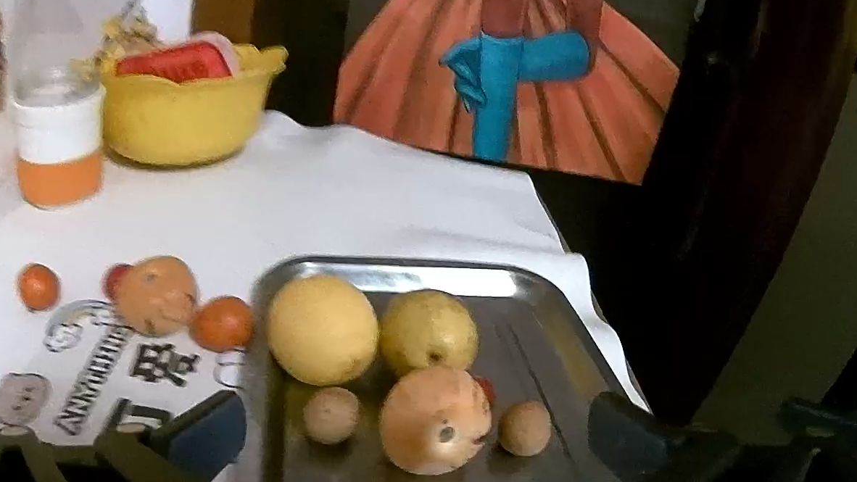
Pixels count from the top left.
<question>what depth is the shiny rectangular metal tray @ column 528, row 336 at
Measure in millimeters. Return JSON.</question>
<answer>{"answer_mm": 340}</answer>
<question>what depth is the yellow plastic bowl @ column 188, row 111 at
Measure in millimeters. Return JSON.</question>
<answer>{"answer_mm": 417}</answer>
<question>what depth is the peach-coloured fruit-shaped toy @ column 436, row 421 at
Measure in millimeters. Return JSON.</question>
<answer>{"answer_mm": 219}</answer>
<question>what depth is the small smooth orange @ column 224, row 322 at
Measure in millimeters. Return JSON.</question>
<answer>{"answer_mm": 272}</answer>
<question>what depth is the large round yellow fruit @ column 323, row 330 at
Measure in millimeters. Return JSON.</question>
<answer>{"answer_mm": 253}</answer>
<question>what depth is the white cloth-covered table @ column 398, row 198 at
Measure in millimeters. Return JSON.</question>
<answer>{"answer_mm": 498}</answer>
